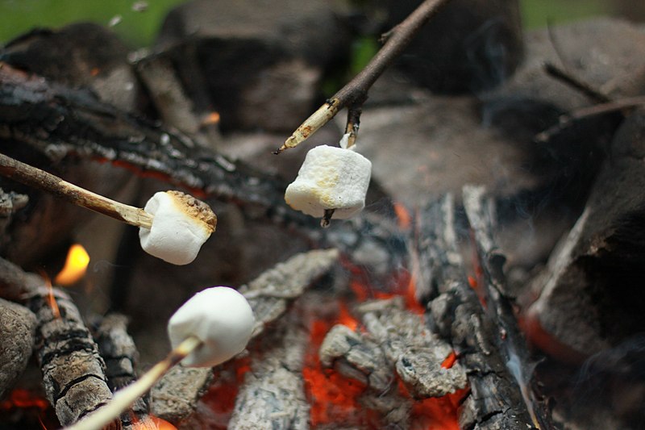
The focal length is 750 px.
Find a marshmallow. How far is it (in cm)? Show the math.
Position in the image: (213, 325)
Edges: (172, 348), (248, 304)
Span in the image = √((248 − 172)² + (348 − 304)²) = 88 px
Physical span ≈ 2.9 cm
Distance = focal length × physical span / span in the image = 750 × 2.9 / 88 = 24.7 cm
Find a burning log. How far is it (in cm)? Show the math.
Position in the image: (264, 311)
Edges: (155, 414), (335, 249)
Span in the image = √((335 − 155)² + (414 − 249)²) = 244 px
Physical span ≈ 11.4 cm
Distance = focal length × physical span / span in the image = 750 × 11.4 / 244 = 35.0 cm
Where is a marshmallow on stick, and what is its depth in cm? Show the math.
Position in the image: (330, 183)
Edges: (287, 203), (371, 163)
Span in the image = √((371 − 287)² + (203 − 163)²) = 93 px
Physical span ≈ 3.4 cm
Distance = focal length × physical span / span in the image = 750 × 3.4 / 93 = 27.4 cm
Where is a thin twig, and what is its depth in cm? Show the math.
Position in the image: (576, 83)
Edges: (544, 64), (609, 102)
Span in the image = √((609 − 544)² + (102 − 64)²) = 75 px
Physical span ≈ 4.3 cm
Distance = focal length × physical span / span in the image = 750 × 4.3 / 75 = 43.0 cm
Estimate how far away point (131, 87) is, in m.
0.441
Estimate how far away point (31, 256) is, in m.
0.355
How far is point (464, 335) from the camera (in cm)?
32.7
